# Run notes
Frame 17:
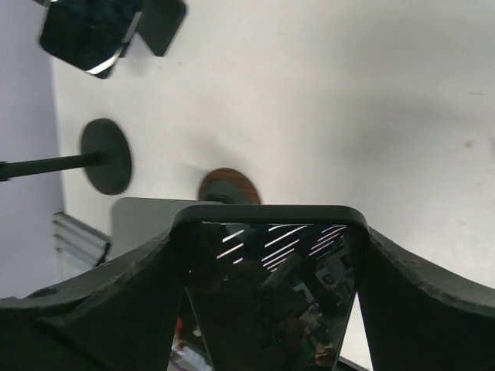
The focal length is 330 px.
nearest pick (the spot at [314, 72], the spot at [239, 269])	the spot at [239, 269]
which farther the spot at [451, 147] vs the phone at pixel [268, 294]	the spot at [451, 147]
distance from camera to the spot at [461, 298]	0.063 m
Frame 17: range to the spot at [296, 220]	0.124 m
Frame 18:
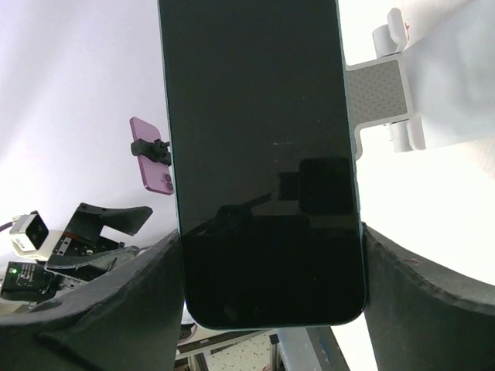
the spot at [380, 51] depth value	0.166 m
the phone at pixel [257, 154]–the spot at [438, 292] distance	0.074 m
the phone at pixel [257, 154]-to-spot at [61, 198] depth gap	0.734 m
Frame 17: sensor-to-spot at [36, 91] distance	0.585 m
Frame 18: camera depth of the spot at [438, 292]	0.071 m
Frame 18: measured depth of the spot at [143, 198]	0.913 m
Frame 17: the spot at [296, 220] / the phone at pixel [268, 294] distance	0.040 m
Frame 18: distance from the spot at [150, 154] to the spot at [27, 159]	0.361 m
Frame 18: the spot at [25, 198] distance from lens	0.841 m
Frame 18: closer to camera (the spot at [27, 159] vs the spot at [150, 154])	the spot at [150, 154]
